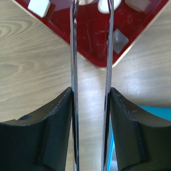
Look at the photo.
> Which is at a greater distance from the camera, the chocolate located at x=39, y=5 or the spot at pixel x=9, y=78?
The spot at pixel x=9, y=78
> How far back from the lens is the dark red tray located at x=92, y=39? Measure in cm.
24.7 cm
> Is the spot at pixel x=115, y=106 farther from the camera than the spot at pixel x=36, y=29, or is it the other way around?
The spot at pixel x=36, y=29
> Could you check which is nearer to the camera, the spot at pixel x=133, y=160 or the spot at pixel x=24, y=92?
The spot at pixel x=133, y=160
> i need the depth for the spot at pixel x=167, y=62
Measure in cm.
24.3 cm
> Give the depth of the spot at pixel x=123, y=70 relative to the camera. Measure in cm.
25.5 cm
